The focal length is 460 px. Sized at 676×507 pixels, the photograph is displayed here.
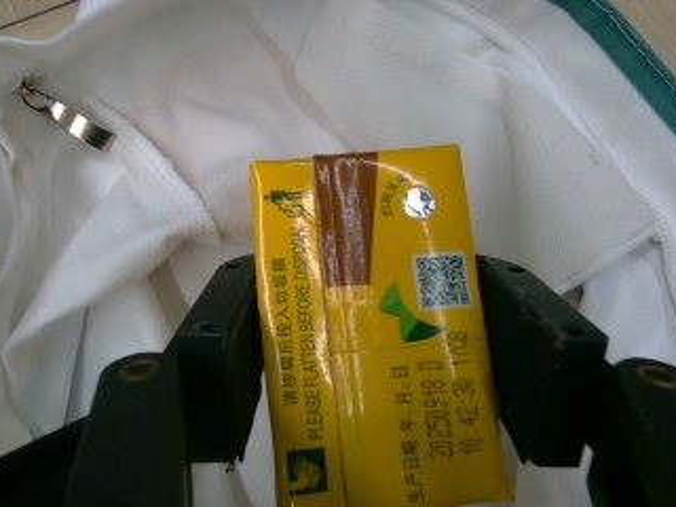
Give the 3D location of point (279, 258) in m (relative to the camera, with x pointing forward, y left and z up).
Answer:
(0.074, 0.009, -0.001)

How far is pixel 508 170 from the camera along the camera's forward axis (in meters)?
0.165

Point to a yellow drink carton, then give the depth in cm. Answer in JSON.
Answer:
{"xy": [372, 263], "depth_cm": 7.7}

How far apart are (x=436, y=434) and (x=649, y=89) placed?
0.135 metres

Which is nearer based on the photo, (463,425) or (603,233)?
(463,425)

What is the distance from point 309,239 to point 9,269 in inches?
4.69

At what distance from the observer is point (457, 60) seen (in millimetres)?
168

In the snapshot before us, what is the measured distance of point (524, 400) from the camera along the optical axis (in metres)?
0.072

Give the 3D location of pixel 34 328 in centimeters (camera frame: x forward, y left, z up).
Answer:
(13.9, 9.4, -2.3)

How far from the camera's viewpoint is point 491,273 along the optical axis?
0.085m

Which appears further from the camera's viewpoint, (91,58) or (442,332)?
(91,58)

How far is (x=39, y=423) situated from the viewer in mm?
155

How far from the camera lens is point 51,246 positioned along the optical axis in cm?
15.8

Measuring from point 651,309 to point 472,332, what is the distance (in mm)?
109

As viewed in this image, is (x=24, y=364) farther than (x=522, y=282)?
Yes

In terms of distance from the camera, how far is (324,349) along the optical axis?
0.246 ft

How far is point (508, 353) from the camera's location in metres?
0.077

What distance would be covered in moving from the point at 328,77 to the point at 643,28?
0.557ft
